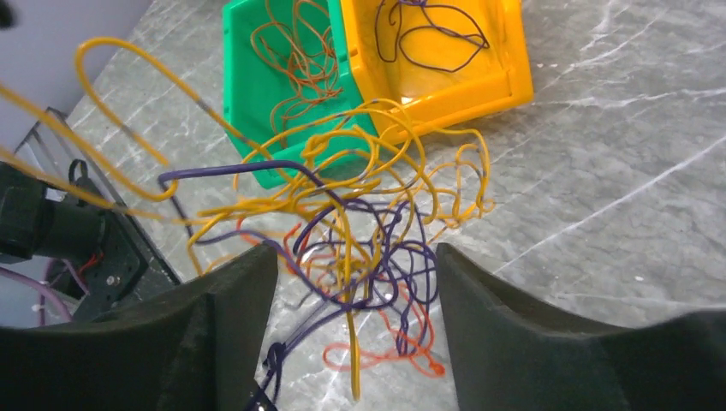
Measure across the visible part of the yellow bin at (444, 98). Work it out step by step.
Actual span ~ 12.3 cm
Opposite edges: (352, 71), (526, 47)
Span in pixels = sqrt((526 - 352)**2 + (71 - 47)**2) = 176 px
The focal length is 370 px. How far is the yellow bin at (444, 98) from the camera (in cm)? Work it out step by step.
Distance = focal length * actual span / span in pixels = 370 * 12.3 / 176 = 25.9 cm
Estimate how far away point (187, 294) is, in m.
0.090
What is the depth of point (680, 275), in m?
0.232
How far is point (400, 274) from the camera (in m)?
0.301
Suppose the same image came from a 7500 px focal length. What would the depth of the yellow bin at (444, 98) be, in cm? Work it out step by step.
Distance = focal length * actual span / span in pixels = 7500 * 12.3 / 176 = 524.1 cm
